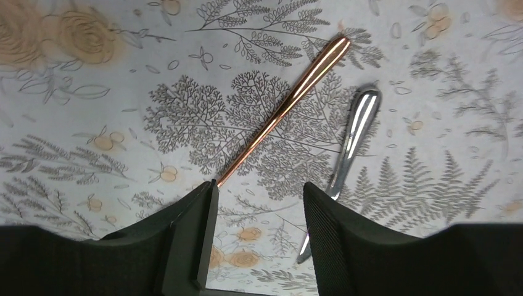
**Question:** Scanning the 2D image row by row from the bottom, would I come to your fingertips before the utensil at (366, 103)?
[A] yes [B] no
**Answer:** [A] yes

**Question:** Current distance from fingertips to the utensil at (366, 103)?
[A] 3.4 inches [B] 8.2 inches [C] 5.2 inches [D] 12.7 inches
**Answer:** [A] 3.4 inches

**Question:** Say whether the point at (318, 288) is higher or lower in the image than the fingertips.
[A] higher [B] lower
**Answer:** [B] lower

